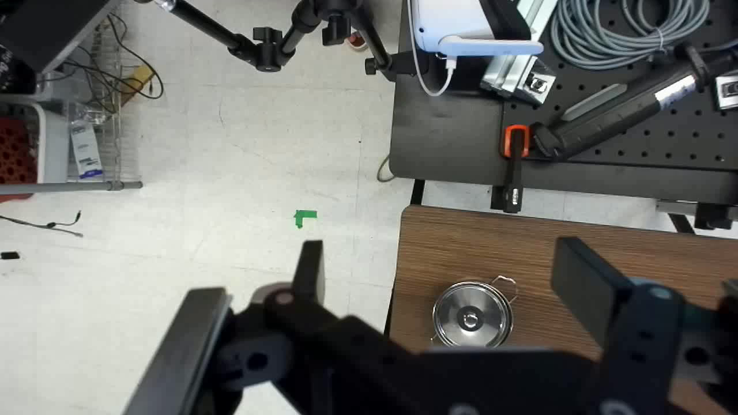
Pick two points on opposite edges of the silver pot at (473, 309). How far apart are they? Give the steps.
Actual size ≈ 10.7 cm
Edges: (433, 309), (512, 312)
Apparent size = √((512 − 433)² + (312 − 309)²) = 79 px
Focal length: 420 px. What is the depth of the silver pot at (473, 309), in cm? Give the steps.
Depth = focal length × actual size / apparent size = 420 × 10.7 / 79 = 56.9 cm
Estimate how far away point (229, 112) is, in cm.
148.2
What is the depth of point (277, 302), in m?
0.111
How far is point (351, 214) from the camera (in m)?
1.414
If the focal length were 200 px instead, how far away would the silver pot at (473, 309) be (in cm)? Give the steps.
Depth = focal length × actual size / apparent size = 200 × 10.7 / 79 = 27.1 cm
